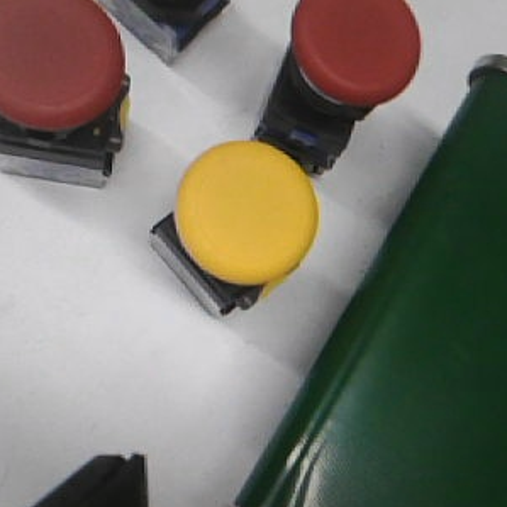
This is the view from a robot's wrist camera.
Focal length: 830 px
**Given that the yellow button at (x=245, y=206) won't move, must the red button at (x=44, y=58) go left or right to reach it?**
right

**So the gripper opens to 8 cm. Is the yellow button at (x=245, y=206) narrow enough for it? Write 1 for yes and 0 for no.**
1

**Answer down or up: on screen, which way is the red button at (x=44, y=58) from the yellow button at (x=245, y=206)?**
up

